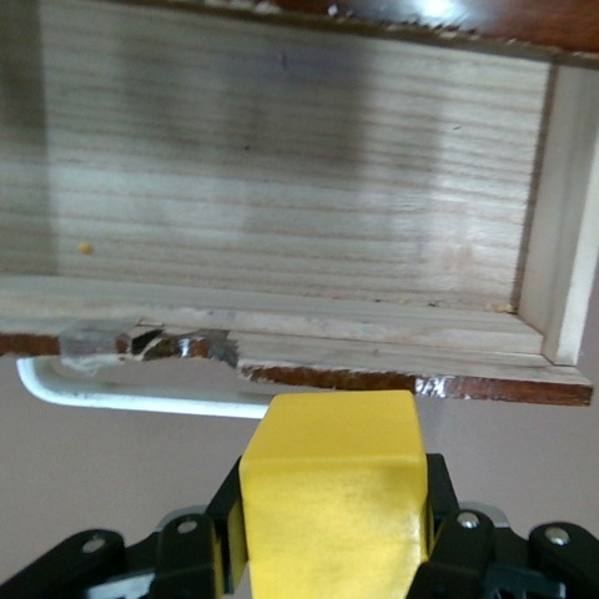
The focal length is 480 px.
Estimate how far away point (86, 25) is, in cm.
21.5
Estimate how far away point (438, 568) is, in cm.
9.0
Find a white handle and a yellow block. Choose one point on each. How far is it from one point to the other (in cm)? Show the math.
White handle: pixel (60, 389), depth ≈ 22.2 cm
Yellow block: pixel (335, 467), depth ≈ 12.8 cm
Gap in the image plane ≈ 13.5 cm
Depth gap = 22.2 - 12.8 = 9.4 cm
Distance = √(gap in the image plane² + depth gap²) = √(13.5² + 9.4²) = 16.5 cm
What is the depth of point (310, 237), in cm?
24.2
